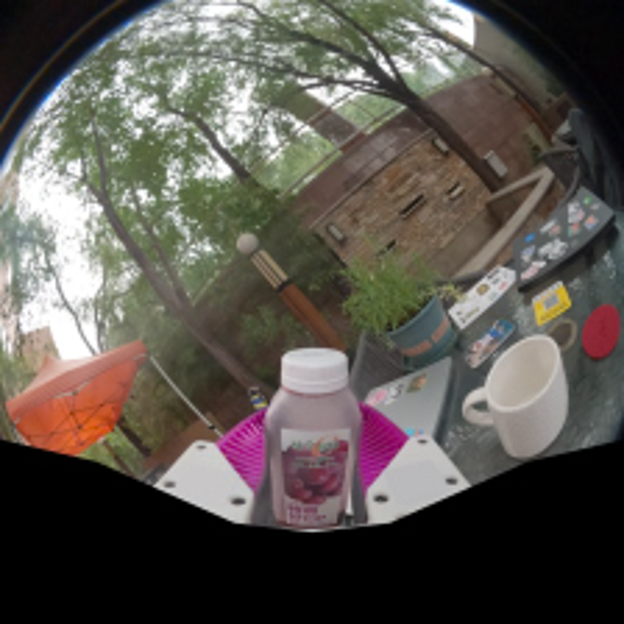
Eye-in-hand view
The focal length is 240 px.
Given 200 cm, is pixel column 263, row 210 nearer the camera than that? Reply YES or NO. NO
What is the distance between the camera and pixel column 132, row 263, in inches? 94.5 in
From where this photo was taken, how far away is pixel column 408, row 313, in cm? 47.6 cm
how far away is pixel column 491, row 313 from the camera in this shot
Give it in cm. 39.6 cm
